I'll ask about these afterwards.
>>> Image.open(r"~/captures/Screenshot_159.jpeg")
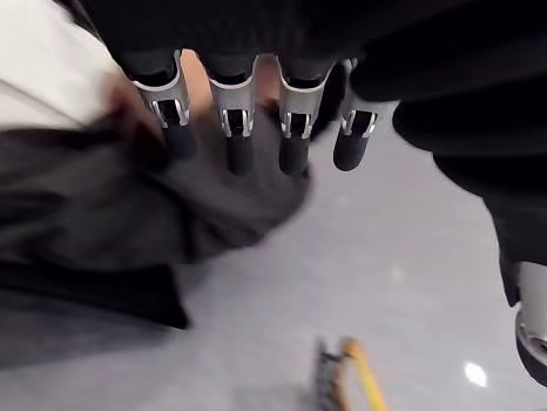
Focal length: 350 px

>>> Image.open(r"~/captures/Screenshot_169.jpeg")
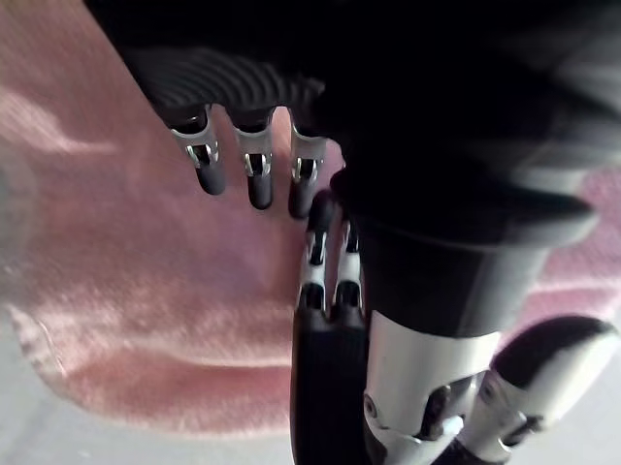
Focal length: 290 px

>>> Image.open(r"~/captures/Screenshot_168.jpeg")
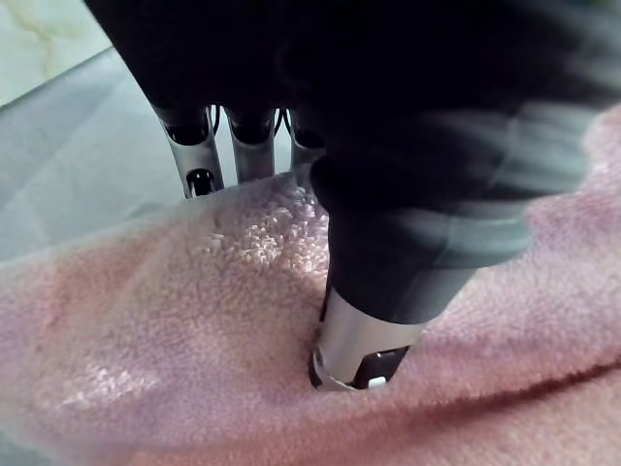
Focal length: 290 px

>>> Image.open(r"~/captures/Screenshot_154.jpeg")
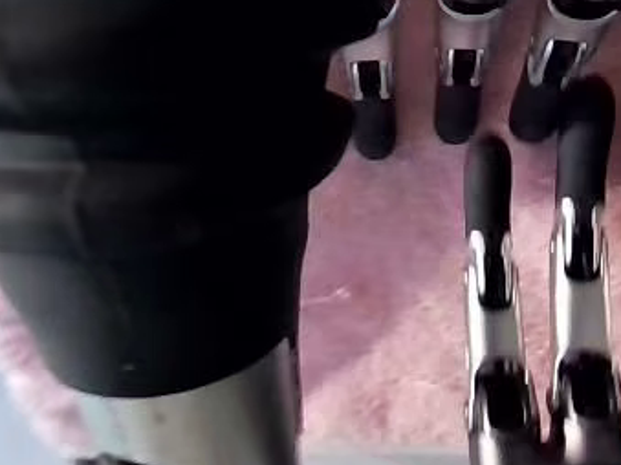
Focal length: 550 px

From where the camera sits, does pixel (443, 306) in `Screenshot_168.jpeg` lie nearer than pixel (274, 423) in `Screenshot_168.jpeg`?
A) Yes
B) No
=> A
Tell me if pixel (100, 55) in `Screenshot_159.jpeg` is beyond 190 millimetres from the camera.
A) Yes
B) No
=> A
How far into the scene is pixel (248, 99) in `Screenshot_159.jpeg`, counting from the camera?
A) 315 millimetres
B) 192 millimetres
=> B
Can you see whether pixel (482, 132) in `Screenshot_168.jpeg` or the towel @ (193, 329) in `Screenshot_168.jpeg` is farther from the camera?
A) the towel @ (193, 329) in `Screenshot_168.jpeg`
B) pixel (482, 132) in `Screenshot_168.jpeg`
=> A
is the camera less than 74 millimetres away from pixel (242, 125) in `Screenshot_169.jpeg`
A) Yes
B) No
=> B
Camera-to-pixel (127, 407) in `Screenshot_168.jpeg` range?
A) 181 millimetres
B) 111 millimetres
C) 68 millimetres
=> B
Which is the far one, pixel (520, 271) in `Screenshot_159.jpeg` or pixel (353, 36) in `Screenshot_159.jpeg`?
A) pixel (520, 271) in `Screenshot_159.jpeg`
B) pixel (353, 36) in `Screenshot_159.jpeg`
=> A
